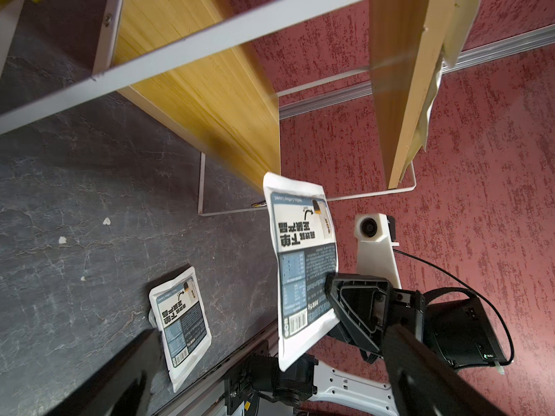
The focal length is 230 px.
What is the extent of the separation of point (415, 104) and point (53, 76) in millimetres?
346

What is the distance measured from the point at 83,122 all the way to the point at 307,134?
75.4 centimetres

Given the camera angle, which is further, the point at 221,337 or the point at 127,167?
the point at 221,337

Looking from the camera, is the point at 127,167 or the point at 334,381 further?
the point at 334,381

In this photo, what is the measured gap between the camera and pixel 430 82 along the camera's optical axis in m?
0.153

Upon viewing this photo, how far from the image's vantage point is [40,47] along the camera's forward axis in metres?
0.231

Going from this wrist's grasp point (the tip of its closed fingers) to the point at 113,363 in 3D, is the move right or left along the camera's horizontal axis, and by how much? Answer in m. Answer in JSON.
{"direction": "left", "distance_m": 0.049}

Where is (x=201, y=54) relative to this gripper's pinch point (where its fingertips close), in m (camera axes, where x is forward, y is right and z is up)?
(0.022, -0.037, 0.123)

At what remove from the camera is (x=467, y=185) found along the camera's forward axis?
71.3 centimetres

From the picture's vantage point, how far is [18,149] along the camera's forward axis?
208mm

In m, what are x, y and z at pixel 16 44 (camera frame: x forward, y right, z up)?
(0.214, -0.247, 0.145)

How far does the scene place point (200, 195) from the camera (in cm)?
44.4

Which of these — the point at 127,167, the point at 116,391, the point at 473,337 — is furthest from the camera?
the point at 127,167

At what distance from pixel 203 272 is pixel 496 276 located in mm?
779

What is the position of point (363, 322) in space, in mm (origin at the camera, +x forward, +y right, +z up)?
(213, 77, -96)

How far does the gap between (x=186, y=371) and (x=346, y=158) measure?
0.747 meters

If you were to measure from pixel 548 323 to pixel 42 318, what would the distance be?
1.009 metres

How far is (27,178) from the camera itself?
0.212m

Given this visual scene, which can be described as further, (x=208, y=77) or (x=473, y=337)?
(x=473, y=337)

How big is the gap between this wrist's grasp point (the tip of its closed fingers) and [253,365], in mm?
504

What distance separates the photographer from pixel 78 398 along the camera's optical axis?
2.38 inches

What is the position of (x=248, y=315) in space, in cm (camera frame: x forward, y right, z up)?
(57.2, -7.2, -24.7)

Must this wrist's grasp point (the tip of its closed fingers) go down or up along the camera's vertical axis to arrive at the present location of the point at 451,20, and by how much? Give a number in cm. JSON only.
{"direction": "up", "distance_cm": 13.2}

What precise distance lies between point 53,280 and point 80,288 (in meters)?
0.026

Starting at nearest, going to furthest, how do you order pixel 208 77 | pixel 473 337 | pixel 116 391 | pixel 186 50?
pixel 116 391, pixel 186 50, pixel 208 77, pixel 473 337

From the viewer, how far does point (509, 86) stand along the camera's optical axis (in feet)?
2.332

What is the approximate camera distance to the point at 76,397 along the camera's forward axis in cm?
6.1
